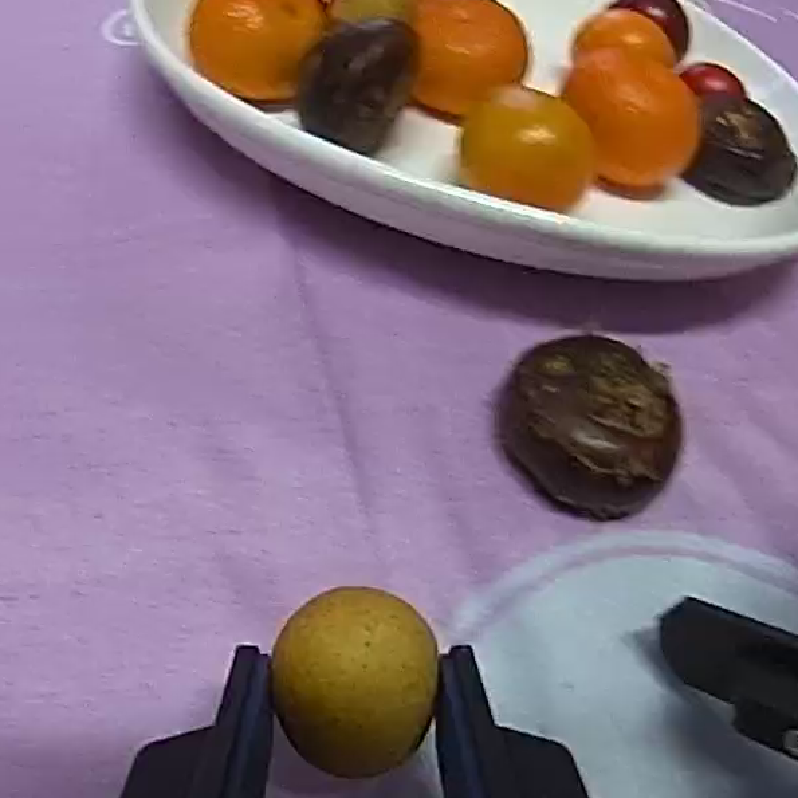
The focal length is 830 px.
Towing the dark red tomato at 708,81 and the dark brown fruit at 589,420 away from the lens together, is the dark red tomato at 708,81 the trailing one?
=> no
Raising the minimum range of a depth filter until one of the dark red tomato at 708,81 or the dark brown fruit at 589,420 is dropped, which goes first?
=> the dark brown fruit
